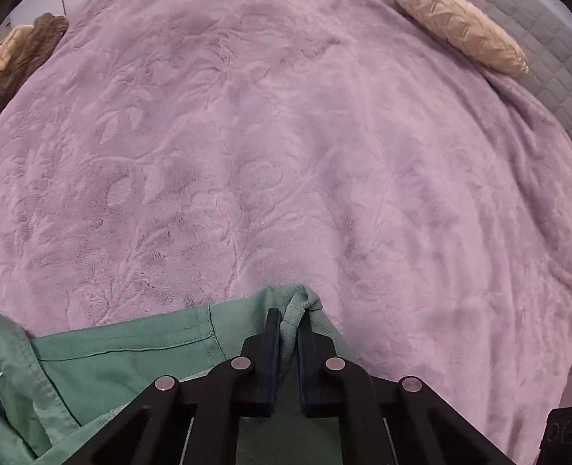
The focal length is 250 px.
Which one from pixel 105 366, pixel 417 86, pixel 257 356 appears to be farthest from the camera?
pixel 417 86

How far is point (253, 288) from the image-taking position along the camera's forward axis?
160mm

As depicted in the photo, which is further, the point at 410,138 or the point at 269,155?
the point at 410,138

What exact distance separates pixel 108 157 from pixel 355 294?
0.769ft

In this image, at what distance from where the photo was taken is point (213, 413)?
5.2cm

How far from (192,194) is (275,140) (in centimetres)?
8.7

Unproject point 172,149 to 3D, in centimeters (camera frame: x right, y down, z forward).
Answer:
(-9.5, -7.1, 18.4)

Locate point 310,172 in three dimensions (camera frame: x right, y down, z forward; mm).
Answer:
(20, -50, 201)

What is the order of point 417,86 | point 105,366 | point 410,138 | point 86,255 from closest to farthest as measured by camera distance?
point 105,366 < point 86,255 < point 410,138 < point 417,86

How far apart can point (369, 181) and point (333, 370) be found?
0.566ft

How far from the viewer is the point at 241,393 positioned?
6.5 centimetres

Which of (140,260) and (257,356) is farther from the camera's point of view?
(140,260)

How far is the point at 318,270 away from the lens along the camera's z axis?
0.564 feet

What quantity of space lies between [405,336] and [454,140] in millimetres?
274

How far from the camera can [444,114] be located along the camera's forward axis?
0.934ft

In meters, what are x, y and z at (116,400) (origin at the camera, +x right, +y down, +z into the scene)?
(-0.104, 0.098, 0.096)

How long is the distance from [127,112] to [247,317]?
0.22 metres

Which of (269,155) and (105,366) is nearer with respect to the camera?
(105,366)

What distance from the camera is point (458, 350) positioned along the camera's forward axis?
6.30 inches

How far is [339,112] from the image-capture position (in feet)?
0.77

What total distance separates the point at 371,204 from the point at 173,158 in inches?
6.59

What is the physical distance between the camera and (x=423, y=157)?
0.770 feet

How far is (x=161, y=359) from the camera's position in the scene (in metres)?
0.12
